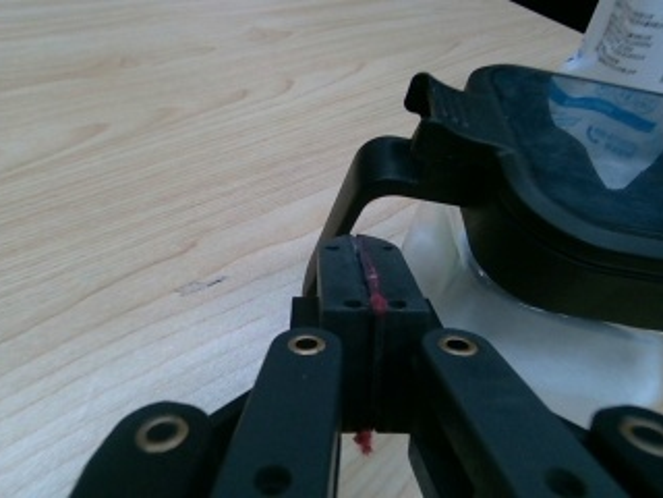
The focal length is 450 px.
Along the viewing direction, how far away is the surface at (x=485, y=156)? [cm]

9.4 centimetres

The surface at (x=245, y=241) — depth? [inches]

7.1 inches

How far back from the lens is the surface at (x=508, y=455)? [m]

0.051 metres

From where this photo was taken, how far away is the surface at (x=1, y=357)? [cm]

13.0 centimetres

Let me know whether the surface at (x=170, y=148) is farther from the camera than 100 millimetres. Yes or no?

yes

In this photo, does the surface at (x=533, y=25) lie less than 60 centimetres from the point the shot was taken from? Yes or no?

yes

